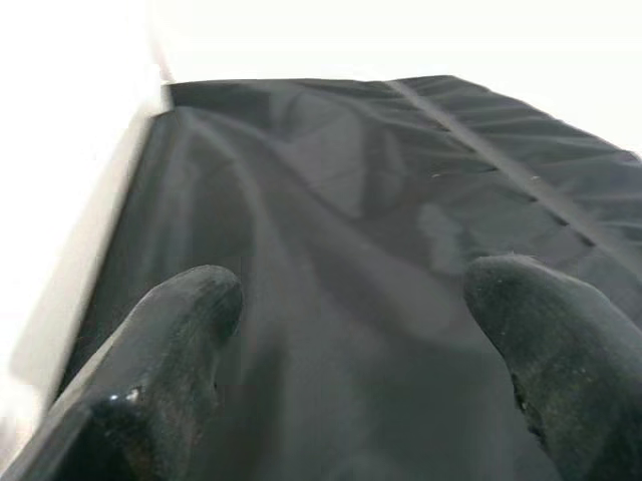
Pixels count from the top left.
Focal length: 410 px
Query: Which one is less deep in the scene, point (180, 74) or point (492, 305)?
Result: point (492, 305)
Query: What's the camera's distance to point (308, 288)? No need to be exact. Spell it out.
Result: two hundred three millimetres
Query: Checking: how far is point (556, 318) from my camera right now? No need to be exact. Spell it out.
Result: seventy millimetres
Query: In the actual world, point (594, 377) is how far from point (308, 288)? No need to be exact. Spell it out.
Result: one hundred forty-nine millimetres
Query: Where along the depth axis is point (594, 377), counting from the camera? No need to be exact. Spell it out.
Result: sixty-two millimetres
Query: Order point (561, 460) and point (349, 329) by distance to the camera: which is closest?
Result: point (561, 460)
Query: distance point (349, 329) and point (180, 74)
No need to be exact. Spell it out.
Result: four hundred forty-six millimetres
